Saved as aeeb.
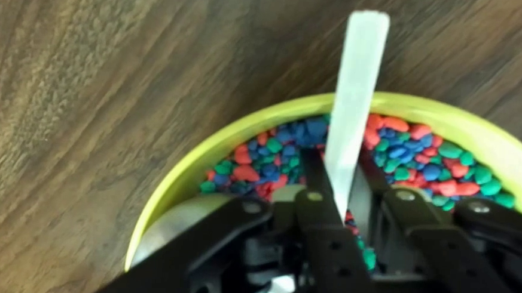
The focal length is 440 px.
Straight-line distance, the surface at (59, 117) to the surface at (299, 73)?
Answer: 12.3 cm
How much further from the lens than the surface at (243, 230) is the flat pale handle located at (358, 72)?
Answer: 2.8 cm
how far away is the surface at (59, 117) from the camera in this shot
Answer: 22.1 cm
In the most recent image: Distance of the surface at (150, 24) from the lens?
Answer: 20.2 cm
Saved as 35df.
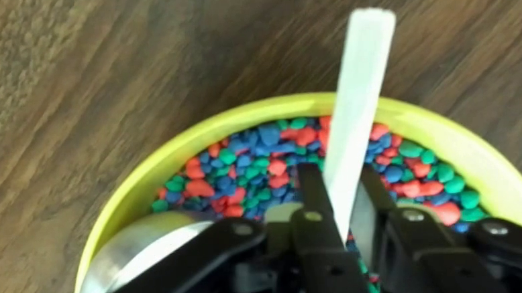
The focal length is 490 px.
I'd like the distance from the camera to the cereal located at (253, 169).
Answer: 19.6 cm
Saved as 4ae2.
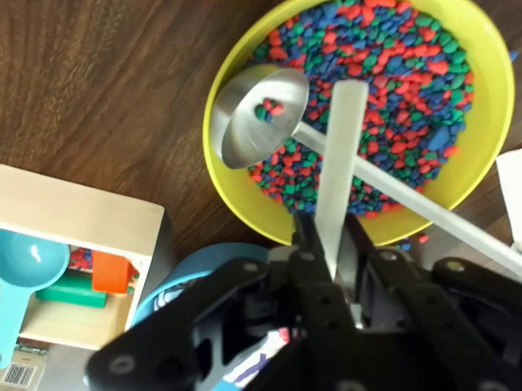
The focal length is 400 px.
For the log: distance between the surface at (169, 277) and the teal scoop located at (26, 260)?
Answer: 12.0 cm
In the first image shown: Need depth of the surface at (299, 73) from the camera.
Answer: 20.7 cm
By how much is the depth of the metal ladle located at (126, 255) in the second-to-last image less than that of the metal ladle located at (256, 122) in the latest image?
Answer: 9.6 cm
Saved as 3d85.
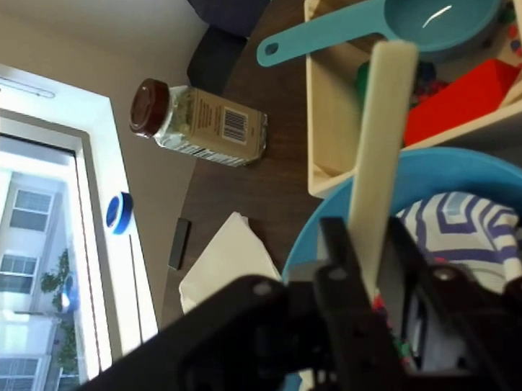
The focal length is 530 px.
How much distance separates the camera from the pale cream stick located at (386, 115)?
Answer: 14.2 cm
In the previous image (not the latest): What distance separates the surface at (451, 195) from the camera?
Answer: 27.4 cm
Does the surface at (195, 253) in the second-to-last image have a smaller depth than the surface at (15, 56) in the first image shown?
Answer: no
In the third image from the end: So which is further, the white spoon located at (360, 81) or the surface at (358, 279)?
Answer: the white spoon located at (360, 81)
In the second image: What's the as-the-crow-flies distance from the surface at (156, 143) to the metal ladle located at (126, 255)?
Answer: 8.3 cm
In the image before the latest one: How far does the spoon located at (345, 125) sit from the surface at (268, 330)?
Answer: 7.5 cm
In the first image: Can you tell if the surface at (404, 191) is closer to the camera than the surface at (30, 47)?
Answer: yes
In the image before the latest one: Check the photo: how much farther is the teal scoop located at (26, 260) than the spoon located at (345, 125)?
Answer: 18.1 cm
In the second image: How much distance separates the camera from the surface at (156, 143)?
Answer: 22.6 cm
